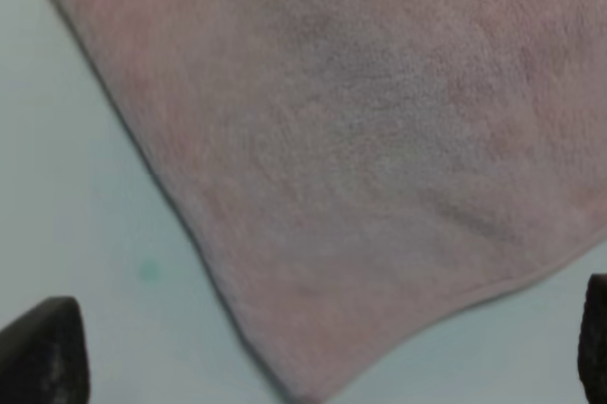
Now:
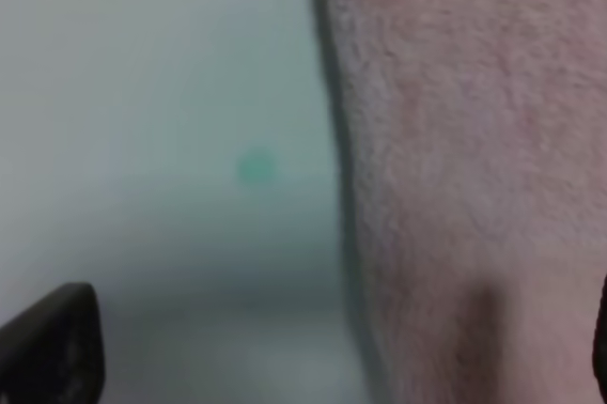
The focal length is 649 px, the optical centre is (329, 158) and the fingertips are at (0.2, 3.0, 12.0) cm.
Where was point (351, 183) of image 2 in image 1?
[204, 258]
